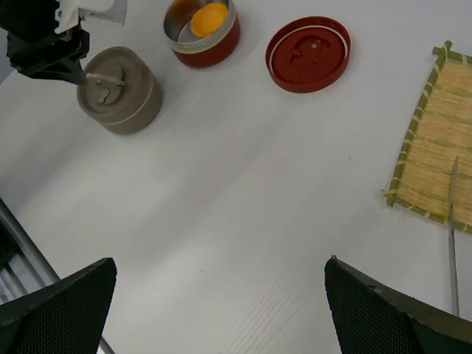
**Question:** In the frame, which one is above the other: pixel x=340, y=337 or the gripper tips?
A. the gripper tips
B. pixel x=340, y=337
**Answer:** A

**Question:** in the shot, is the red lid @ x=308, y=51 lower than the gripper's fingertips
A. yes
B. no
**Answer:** B

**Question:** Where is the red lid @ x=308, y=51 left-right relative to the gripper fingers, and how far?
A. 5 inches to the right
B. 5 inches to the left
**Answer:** A

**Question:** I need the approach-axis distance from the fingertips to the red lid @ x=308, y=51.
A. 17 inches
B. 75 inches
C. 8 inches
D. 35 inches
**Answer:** A

